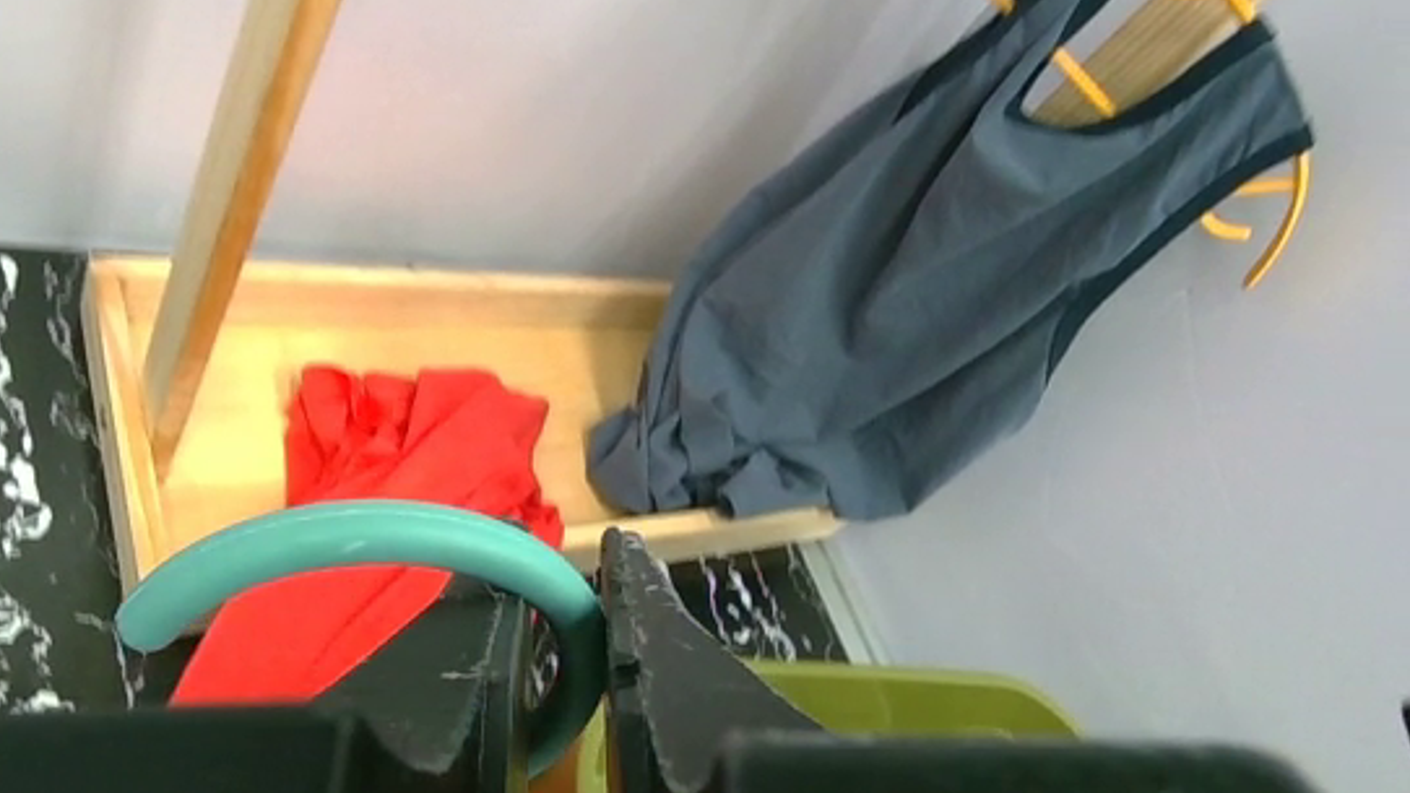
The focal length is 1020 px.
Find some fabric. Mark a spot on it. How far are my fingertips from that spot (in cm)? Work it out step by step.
Where the fingertips would meet: pixel (576, 557), depth ≈ 14.9 cm
Fabric: pixel (883, 310), depth ≈ 72.1 cm
Ahead = object depth − fingertip depth = 72.1 − 14.9 = 57.2 cm
Right of the fingertips ≈ 21.1 cm
Down from the fingertips ≈ -10.1 cm
Total distance = √(ahead² + right² + down²) = √(57.2² + 21.1² + (-10.1)²) = 61.8 cm
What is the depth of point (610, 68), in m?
0.709
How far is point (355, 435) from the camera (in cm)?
66.9
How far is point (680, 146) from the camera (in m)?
0.808
